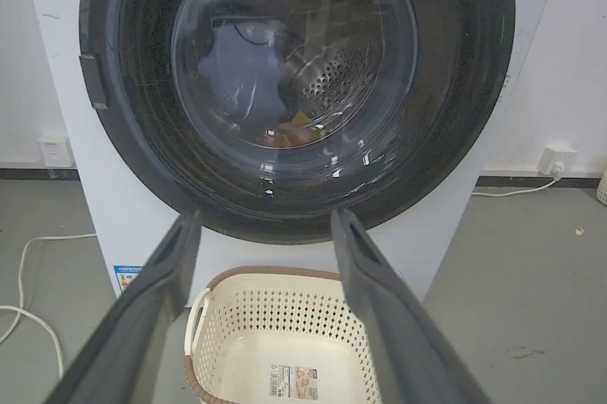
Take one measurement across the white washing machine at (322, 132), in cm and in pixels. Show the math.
Real span: about 61.4 cm
Edges: (68, 132), (497, 132)
Apparent span = 497 - 68 = 429 px
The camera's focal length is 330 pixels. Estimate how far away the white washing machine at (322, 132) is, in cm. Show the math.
Depth = focal length * real span / apparent span = 330 * 61.4 / 429 = 47.2 cm
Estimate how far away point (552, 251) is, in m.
0.889
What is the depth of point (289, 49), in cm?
43.7
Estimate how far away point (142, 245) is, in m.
0.568
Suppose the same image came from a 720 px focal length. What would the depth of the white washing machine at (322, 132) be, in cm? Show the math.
Depth = focal length * real span / apparent span = 720 * 61.4 / 429 = 103.0 cm
